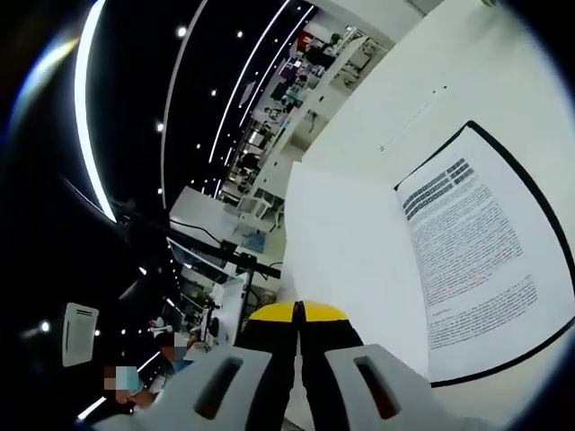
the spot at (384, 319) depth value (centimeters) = 21.3
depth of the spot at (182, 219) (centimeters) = 415.7
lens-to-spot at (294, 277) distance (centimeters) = 53.8
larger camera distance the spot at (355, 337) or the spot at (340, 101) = spot at (340, 101)
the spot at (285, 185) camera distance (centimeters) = 280.8
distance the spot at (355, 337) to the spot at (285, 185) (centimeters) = 280.5
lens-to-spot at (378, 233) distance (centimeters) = 30.1
